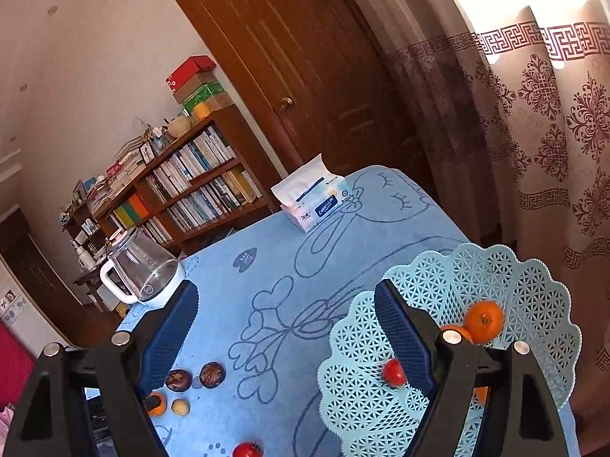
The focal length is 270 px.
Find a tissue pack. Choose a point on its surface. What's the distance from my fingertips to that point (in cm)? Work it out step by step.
Where the fingertips would meet: at (286, 286), depth ≈ 12.9 cm
Tissue pack: at (309, 194), depth ≈ 51.5 cm
Ahead = object depth - fingertip depth = 51.5 - 12.9 = 38.6 cm
Right of the fingertips ≈ 4.8 cm
Down from the fingertips ≈ -7.3 cm
Straight-line distance = sqrt(ahead^2 + right^2 + down^2) = sqrt(38.6^2 + 4.8^2 + (-7.3)^2) = 39.6 cm
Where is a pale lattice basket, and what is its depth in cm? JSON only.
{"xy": [374, 419], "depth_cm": 15.8}
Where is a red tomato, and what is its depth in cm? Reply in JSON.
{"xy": [394, 374], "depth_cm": 18.1}
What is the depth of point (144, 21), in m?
1.192
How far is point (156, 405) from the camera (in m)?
0.277
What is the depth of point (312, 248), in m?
0.452
